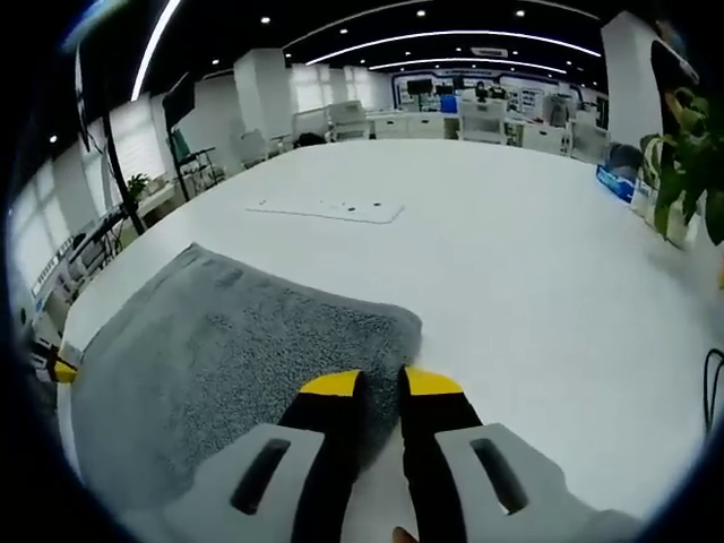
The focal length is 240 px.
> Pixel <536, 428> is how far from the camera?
3.2 inches.
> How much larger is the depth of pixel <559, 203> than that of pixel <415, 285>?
3.6 inches.
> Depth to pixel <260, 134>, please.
109.3 inches.
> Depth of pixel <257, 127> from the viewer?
133.7 inches.
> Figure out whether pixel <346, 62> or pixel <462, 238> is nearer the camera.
Pixel <462, 238>.
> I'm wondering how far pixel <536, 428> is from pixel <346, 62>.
284.7 inches.
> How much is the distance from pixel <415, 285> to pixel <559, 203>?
11.2 inches.
